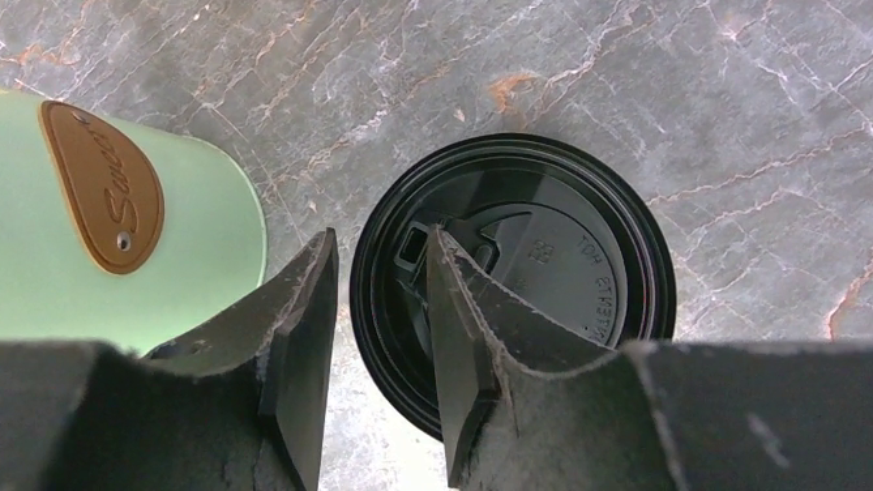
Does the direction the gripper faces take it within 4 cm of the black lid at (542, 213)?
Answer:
No
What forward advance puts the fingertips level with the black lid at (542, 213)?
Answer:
The forward distance from the fingertips along the gripper's axis to the black lid at (542, 213) is 1.9 cm.
